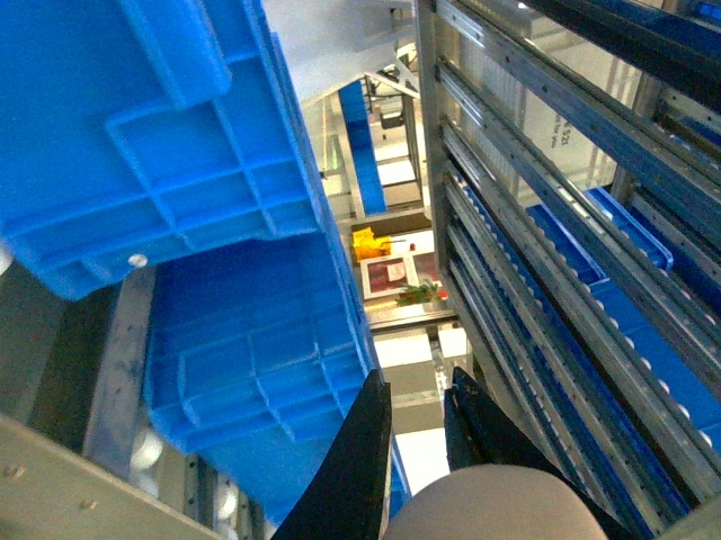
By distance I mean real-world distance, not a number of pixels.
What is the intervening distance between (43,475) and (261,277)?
0.649ft

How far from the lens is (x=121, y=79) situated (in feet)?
0.631

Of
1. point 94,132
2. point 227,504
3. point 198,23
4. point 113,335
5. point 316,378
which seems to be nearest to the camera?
point 198,23

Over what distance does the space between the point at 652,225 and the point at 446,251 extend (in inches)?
21.95

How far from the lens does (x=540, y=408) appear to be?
1067 mm

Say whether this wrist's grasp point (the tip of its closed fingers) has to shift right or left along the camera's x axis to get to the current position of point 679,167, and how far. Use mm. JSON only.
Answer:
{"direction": "right", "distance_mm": 284}

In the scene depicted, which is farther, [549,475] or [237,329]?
[237,329]

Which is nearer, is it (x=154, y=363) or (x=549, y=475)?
(x=549, y=475)

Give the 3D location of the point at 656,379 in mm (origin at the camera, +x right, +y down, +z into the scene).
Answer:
(373, 135, 596)

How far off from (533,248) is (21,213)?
0.768 meters

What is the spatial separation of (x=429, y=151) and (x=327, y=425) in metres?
0.903

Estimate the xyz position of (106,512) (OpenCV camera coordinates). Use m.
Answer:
(-0.152, 0.135, 0.258)

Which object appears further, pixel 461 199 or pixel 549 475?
pixel 461 199

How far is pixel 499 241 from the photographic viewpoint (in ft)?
3.412

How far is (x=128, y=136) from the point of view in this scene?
0.693 feet

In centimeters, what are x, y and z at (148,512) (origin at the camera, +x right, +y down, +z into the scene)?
(-13.8, 14.6, 27.9)

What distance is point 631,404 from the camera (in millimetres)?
632

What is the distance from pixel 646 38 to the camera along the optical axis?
489 mm

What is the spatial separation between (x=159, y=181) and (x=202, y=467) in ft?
1.028

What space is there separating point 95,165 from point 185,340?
0.531 feet

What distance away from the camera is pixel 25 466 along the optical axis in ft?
0.687

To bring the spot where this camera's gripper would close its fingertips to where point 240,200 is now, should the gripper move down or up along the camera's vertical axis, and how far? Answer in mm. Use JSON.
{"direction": "up", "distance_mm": 64}

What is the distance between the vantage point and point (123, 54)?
186 millimetres

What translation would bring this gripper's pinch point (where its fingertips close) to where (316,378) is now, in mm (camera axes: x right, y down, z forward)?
(-49, 50, 229)

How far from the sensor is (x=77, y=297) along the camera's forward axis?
26.1 centimetres

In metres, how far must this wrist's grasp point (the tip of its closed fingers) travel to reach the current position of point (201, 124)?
0.171

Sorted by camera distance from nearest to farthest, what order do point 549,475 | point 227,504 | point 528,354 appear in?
point 549,475 < point 227,504 < point 528,354
